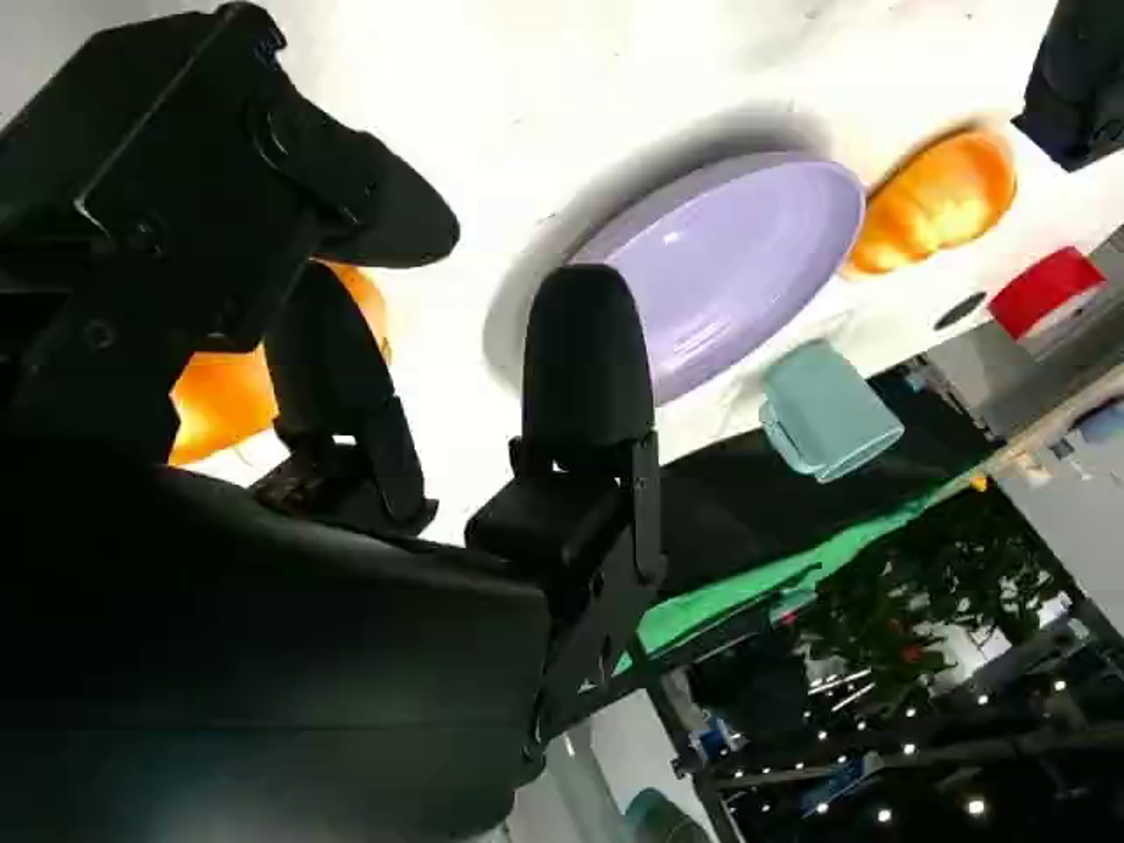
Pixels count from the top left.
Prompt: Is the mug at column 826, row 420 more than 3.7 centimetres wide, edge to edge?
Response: yes

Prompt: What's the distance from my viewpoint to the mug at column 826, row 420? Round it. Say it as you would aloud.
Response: fifty-three centimetres

